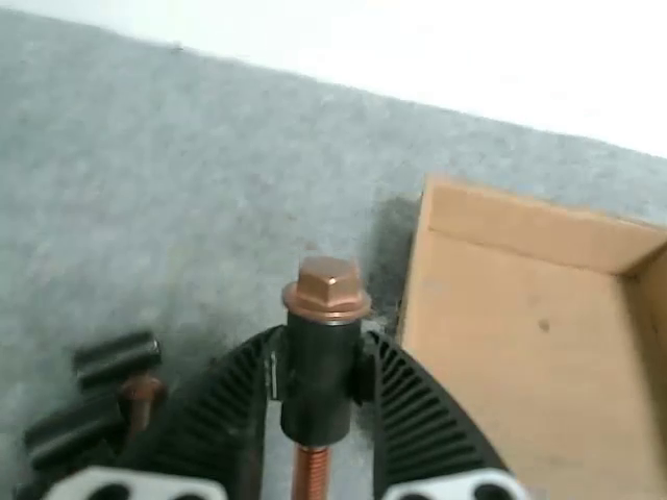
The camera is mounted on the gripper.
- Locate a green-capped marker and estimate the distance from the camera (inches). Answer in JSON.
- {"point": null, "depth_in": null}
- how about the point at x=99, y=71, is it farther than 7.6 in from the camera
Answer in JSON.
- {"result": true}
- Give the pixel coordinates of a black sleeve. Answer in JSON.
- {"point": [317, 375]}
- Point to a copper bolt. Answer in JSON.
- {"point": [325, 289]}
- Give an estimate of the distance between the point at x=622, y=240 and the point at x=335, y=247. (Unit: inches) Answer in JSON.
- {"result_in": 6.9}
